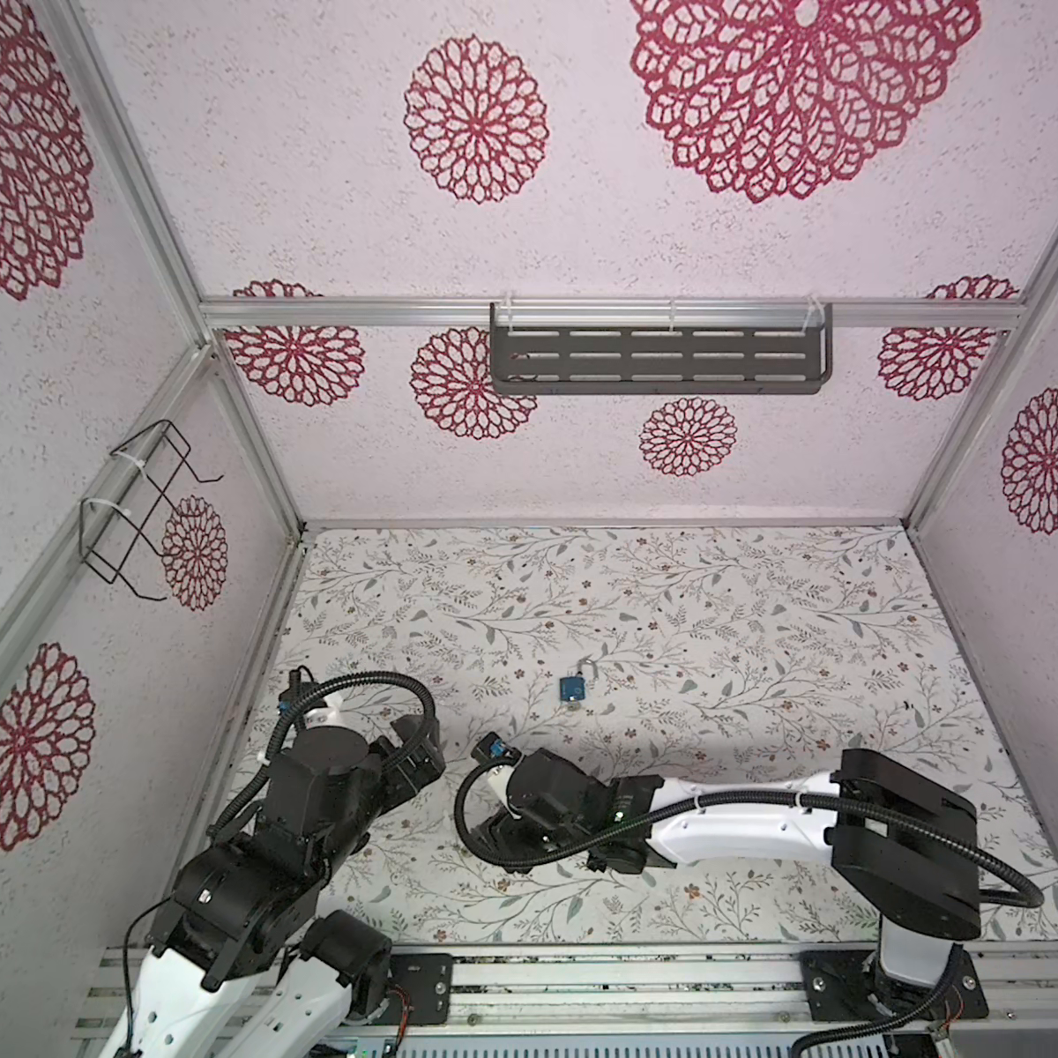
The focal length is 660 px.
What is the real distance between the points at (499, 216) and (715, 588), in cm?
66.2
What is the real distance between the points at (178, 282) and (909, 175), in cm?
96.8
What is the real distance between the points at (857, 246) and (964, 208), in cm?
13.3
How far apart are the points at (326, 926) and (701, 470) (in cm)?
91.2
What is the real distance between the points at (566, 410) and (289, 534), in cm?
58.8
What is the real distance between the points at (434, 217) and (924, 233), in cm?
65.5
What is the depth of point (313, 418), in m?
1.102
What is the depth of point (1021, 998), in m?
0.750
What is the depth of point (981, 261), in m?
0.915
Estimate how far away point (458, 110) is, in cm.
77.3
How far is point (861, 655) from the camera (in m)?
1.058
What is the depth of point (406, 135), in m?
0.790
